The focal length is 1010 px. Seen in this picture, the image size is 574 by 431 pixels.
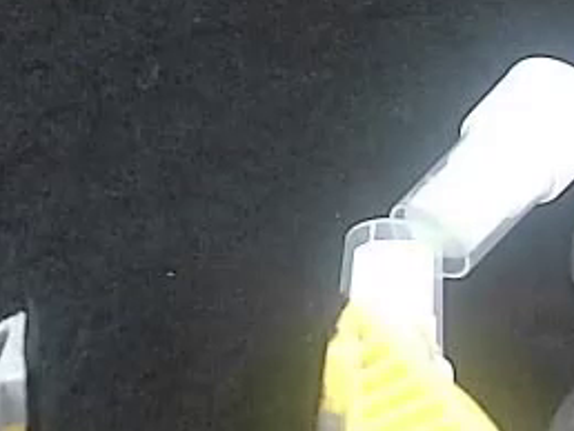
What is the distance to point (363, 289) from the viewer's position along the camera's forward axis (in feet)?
0.576

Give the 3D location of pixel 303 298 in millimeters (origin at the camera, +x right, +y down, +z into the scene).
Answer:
(3, 15, 184)

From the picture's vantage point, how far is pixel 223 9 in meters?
0.199

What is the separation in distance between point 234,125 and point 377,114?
2.9 cm

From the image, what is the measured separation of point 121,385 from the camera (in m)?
0.169

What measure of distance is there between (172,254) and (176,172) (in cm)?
1.6

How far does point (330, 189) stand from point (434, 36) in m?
0.043

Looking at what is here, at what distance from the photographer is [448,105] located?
207mm

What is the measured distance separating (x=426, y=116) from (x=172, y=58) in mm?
52

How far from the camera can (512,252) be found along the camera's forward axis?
0.201 m

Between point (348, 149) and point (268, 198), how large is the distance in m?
0.020

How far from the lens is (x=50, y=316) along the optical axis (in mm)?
168

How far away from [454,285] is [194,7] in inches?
2.87

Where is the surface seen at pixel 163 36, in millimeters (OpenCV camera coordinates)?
(-24, -35, 193)

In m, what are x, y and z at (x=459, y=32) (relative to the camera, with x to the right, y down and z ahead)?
(0.035, -0.038, 0.215)

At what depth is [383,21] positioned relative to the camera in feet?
0.689

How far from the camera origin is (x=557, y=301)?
0.655 ft

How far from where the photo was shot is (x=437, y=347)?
6.62 inches
